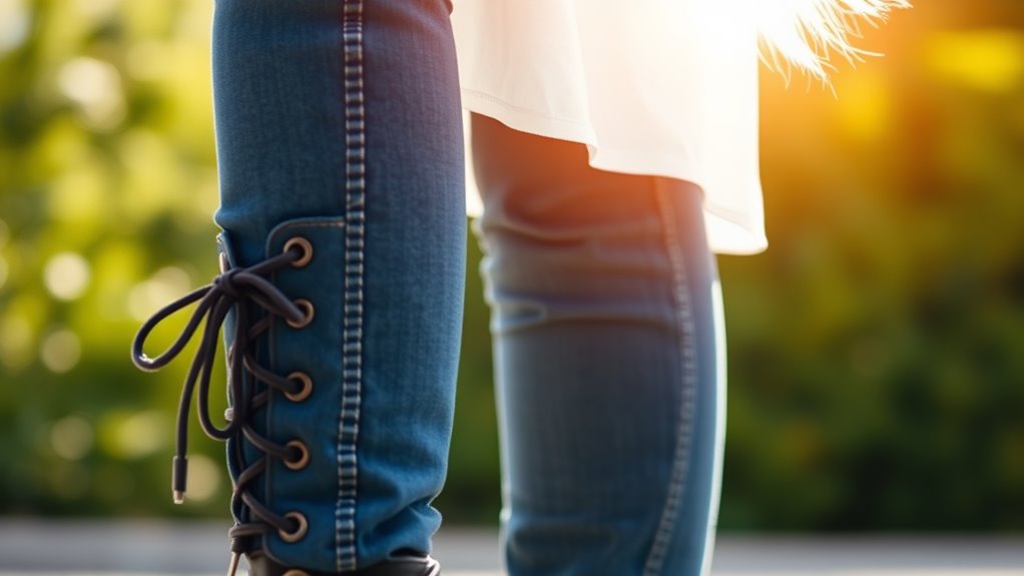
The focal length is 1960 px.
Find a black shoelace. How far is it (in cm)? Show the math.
Location: (239, 387)
Opposite edges: (227, 270), (236, 559)
Span in the image = √((236 − 227)² + (559 − 270)²) = 289 px
Real span ≈ 15.0 cm
Depth = focal length × real span ÷ span in the image = 1960 × 15.0 ÷ 289 = 101.7 cm
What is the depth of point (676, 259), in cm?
120.2
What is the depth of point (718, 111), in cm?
127.5
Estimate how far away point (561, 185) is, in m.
1.19
